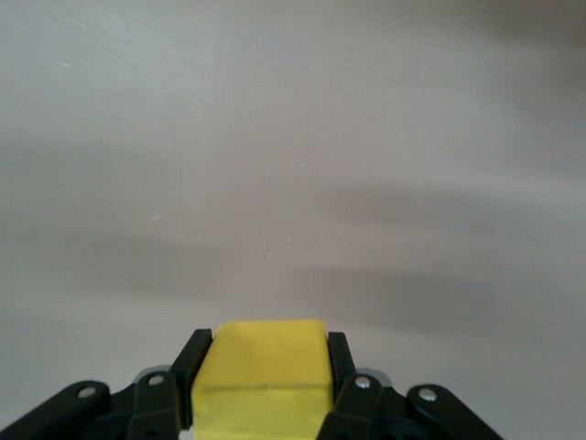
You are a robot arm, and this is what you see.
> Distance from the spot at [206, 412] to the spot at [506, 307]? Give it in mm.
328
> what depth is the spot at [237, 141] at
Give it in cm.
30.7
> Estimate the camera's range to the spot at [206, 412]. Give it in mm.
117
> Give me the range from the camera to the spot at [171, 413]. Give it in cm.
9.4
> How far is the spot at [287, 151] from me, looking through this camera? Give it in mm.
308
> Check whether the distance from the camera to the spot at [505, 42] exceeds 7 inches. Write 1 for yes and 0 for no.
1
